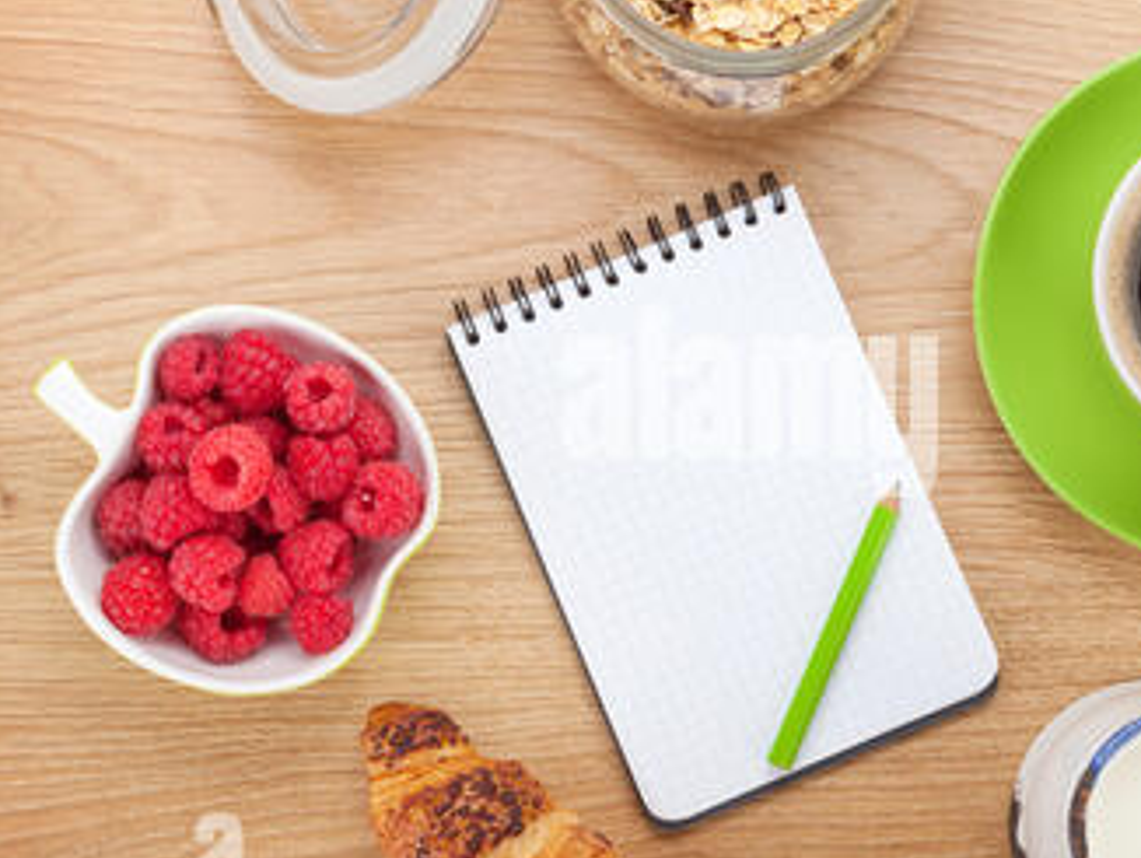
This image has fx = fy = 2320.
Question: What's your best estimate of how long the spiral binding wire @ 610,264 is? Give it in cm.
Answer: Estimated 10.2 cm.

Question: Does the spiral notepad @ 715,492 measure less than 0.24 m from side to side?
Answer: yes

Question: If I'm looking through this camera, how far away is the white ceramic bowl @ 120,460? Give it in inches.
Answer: About 25.0 in from the camera.

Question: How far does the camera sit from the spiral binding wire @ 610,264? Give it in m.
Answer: 0.682 m or so.

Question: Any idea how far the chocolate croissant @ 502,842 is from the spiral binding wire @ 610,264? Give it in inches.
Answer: Around 6.7 in.

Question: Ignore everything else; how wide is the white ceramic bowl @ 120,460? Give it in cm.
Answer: Around 11.2 cm, I'd say.

